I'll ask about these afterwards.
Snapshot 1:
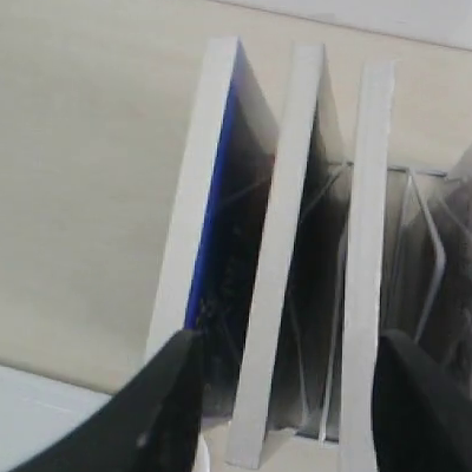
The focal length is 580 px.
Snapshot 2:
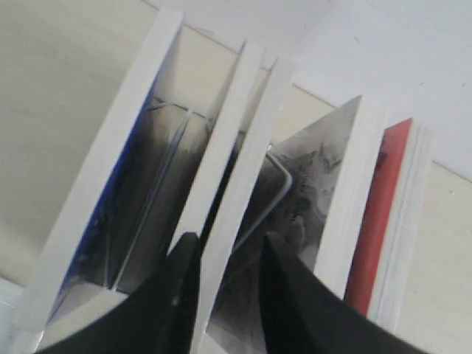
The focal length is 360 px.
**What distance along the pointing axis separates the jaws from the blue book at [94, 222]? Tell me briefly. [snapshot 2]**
Something like 1.4 in.

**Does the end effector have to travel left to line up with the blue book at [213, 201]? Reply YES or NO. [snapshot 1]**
YES.

